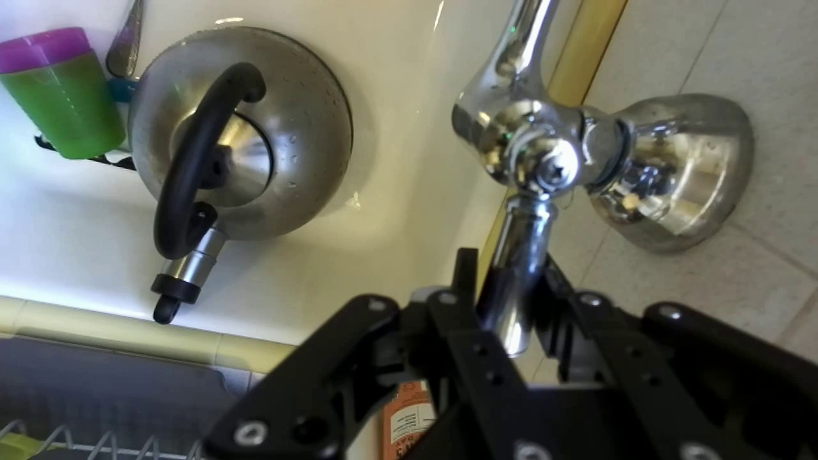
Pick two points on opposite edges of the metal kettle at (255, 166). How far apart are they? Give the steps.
Real size ~ 17.3 cm
Edges: (144, 182), (350, 154)
Apparent size = sqrt((350 - 144)**2 + (182 - 154)**2) = 208 px
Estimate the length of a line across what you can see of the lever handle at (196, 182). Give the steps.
Real size ~ 13.4 cm
Edges: (167, 258), (243, 62)
Apparent size = sqrt((243 - 167)**2 + (258 - 62)**2) = 210 px
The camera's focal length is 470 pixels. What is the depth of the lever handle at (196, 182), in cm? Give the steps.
Distance from the camera = focal length * real size / apparent size = 470 * 13.4 / 210 = 30.0 cm
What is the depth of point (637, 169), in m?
0.190
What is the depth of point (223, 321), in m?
0.399
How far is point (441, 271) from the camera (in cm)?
40.6
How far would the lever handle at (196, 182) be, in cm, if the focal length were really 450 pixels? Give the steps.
Distance from the camera = focal length * real size / apparent size = 450 * 13.4 / 210 = 28.7 cm
